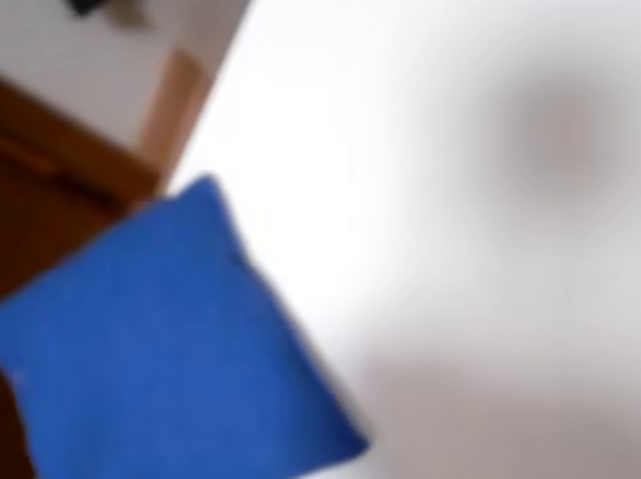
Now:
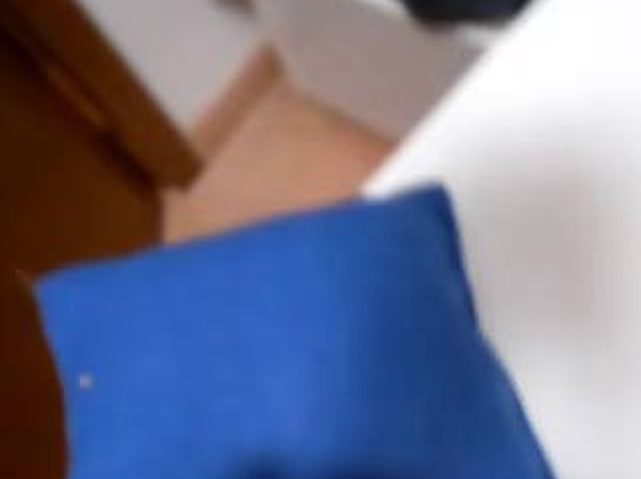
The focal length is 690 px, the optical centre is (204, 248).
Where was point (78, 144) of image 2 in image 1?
[42, 193]
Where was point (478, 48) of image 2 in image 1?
hidden
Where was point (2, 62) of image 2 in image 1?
out of view
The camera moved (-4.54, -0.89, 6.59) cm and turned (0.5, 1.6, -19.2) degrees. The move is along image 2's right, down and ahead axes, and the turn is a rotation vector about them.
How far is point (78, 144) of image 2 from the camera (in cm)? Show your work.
Match in image 1: (42, 193)
Lens distortion: small
With the camera's turn undone = (42, 193) rotated by (-0.5, -1.6, 19.2) degrees = (48, 145)
Shift in x = 48 - 78 = -30 px
Pixels from centre = 48 - 204 = -156 px
Depth = (focal length · move right - pixels from centre · move ahead) / shift = (690 · (-4.54) - (-156) · 6.59) / (-30) = (-3132.6 - (-1028.04)) / (-30) = -2104.56 / (-30) = 70.2 cm
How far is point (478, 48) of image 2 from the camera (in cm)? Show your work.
Match in image 1: hidden, so can't triangulate
Estimated depth ≈ 49.3 cm
